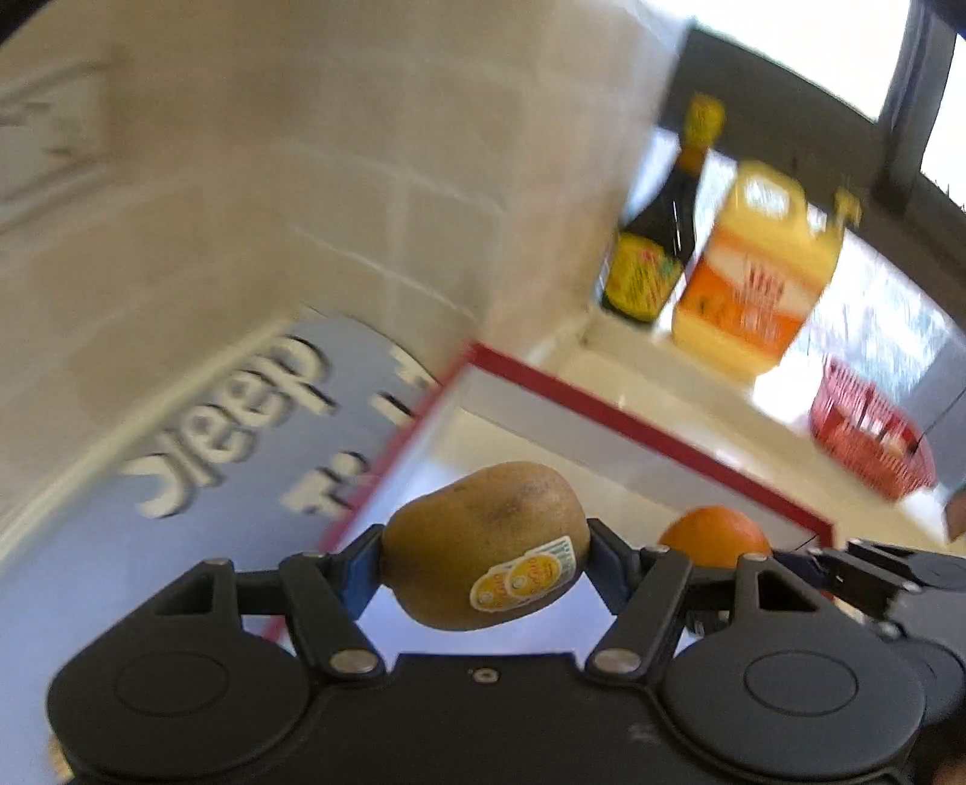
Input: If the robot turns its camera a little to the left, does the yellow oil jug move toward the middle of the view?
Output: no
Input: Would a small pan to the right move the yellow oil jug closer to the edge of the picture?
Output: no
Input: For the longest reach from an image edge to the dark sauce bottle at (x=655, y=242), should the arm enter from the right or left edge?
Output: left
Input: Sweeping the gripper from the image's left edge toward its right edge, which object does it meet first, the brown kiwi or the dark sauce bottle at (x=655, y=242)?
Output: the brown kiwi
Input: Facing the camera, which way do I nudge the orange at (x=716, y=536) so it gets nearer the brown kiwi, my right or left?
Output: right
Input: After exchanging the positions of the orange at (x=716, y=536) and the dark sauce bottle at (x=655, y=242), would the camera see the dark sauce bottle at (x=655, y=242) as the nearer of the two?
Output: yes
